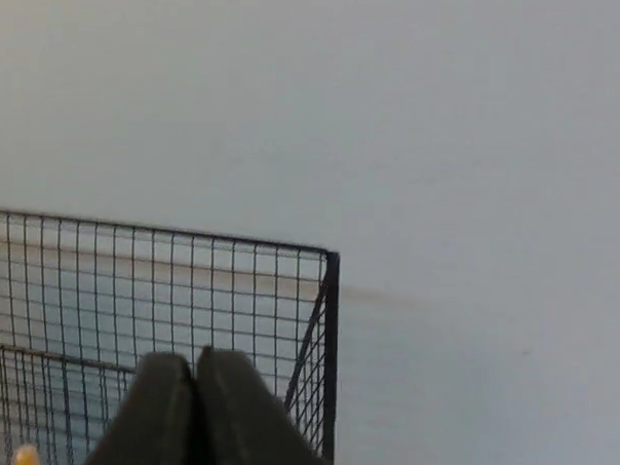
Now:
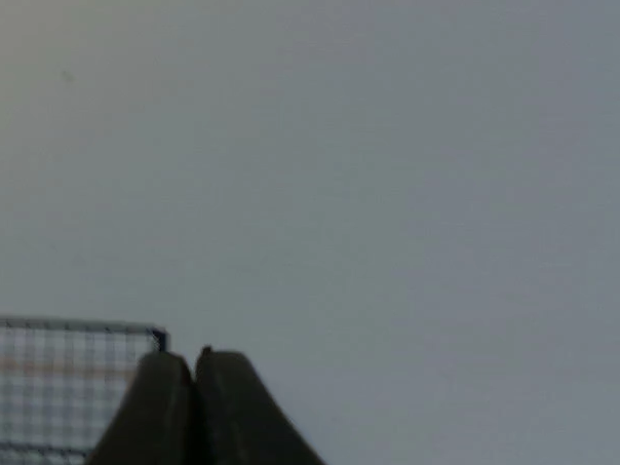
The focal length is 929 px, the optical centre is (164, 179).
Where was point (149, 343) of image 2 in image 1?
[318, 261]
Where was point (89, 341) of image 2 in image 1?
[255, 255]
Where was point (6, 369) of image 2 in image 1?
[172, 271]
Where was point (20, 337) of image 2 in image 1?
[184, 246]
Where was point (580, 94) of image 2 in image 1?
out of view
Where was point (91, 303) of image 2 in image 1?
[260, 210]
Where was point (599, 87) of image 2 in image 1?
out of view
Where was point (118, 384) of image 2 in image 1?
[288, 294]
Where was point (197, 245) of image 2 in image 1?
[379, 154]
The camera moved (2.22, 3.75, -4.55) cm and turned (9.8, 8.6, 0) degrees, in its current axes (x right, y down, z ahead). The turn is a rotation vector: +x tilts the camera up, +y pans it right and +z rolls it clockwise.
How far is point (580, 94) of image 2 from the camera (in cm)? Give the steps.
In image 1: out of view, so can't triangulate
Estimated depth ~ 53.5 cm
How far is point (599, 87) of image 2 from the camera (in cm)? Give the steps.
In image 1: out of view, so can't triangulate
Estimated depth ~ 53.2 cm
